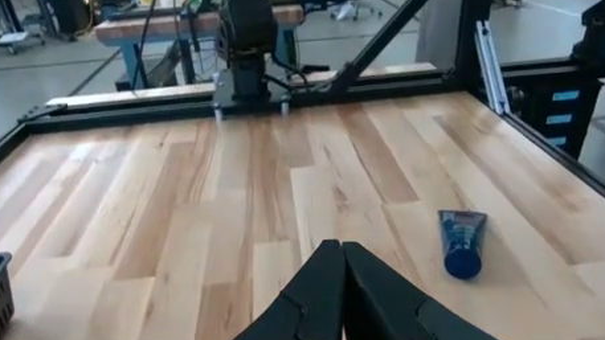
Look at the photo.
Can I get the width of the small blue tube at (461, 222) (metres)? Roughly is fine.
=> 0.03 m
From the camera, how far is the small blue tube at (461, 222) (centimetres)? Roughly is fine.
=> That's 39 cm.
